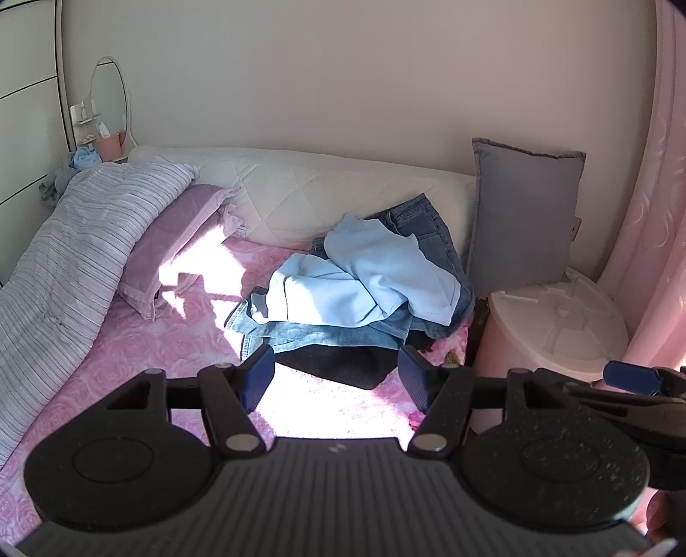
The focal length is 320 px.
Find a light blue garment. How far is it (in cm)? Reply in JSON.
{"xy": [375, 269], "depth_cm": 65.1}
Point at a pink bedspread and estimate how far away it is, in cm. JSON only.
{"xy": [301, 405], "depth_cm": 57.7}
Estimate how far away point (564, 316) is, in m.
0.752
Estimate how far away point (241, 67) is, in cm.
92.9
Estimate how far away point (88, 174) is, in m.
0.872
